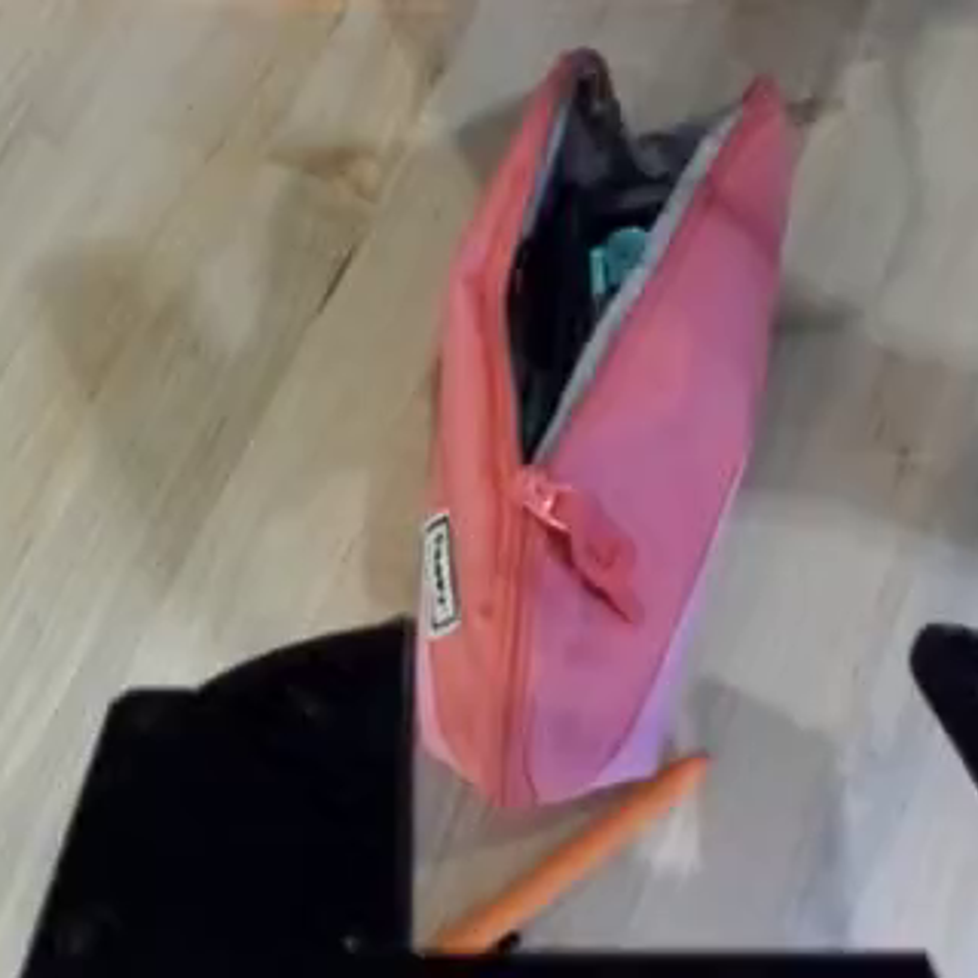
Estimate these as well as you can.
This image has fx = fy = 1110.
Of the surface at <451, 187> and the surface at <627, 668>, the surface at <451, 187> is lower.
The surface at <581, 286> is 4cm above the table.
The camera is 37cm above the table.
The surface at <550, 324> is 4cm above the table.
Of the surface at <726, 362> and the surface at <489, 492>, the surface at <489, 492> is higher.
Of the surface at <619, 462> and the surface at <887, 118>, the surface at <619, 462> is higher.
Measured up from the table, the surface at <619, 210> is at 3cm.
